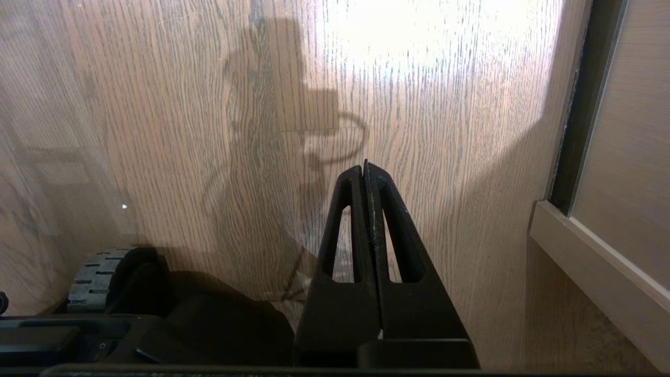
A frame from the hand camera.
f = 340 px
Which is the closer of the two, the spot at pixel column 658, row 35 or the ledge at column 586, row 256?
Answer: spot at pixel column 658, row 35
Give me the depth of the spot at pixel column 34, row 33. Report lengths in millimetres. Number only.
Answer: 411
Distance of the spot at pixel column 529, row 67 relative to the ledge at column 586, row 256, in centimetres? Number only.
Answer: 24.3
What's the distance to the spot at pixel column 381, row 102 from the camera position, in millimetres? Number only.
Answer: 441
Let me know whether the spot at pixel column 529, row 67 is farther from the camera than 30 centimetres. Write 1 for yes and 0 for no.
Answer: 1
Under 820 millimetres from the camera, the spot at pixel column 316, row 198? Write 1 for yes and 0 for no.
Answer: 1
